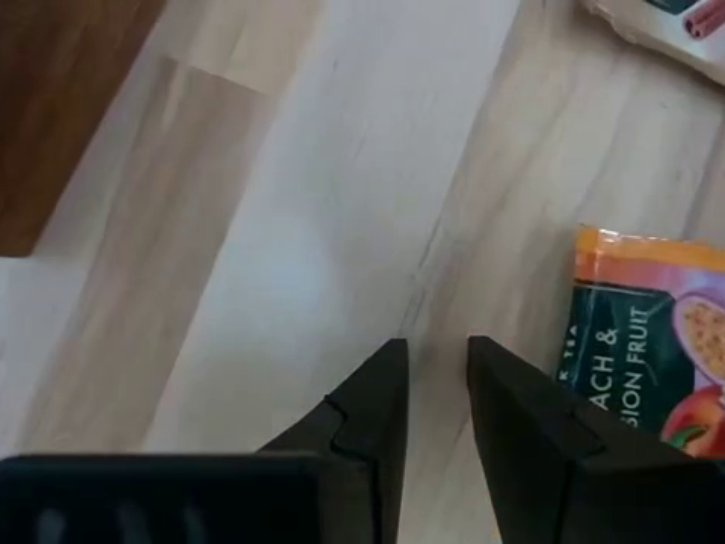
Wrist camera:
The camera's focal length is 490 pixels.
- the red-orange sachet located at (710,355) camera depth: 0.101 metres
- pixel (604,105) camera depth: 0.109 metres
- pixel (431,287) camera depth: 0.110 metres
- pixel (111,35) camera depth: 0.108 metres
